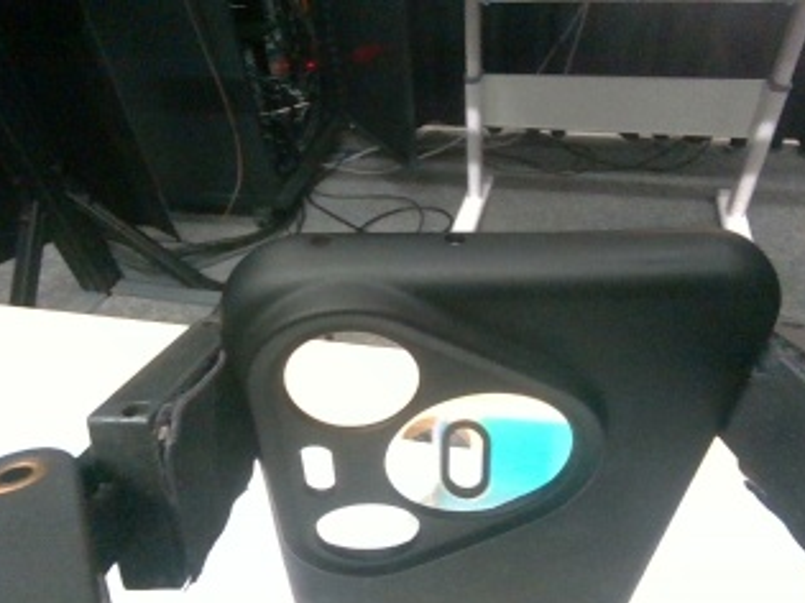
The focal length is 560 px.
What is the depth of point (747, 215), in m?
1.614
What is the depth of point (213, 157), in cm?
147.0
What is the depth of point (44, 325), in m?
0.499
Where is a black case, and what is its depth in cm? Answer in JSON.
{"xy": [612, 325], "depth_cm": 7.6}
